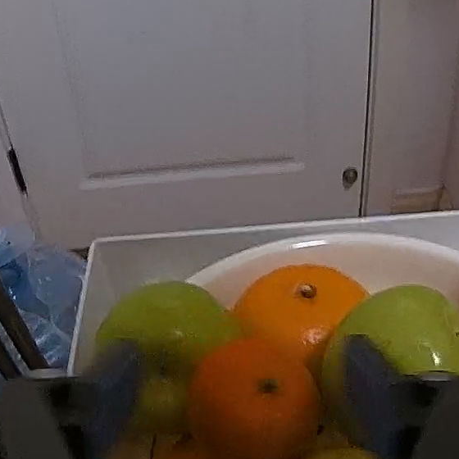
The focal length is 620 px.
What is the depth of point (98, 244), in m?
0.283
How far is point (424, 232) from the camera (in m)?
0.290
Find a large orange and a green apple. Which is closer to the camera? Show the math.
Large orange: at (253, 401), depth ~ 15.4 cm
Green apple: at (176, 323), depth ~ 18.1 cm
Compare the depths: 15.4 < 18.1
Answer: large orange
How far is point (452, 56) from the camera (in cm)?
117.5
